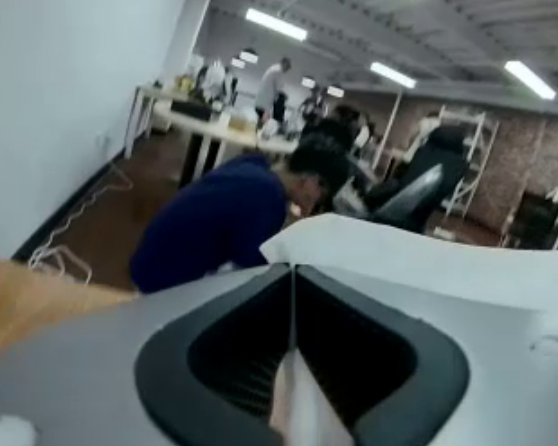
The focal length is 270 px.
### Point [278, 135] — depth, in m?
1.764 m

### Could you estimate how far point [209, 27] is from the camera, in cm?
402.5 cm

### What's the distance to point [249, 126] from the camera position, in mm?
1511 mm

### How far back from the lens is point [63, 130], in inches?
43.8 in

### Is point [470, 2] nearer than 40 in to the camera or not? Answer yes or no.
no

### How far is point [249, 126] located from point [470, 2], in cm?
330.0 cm

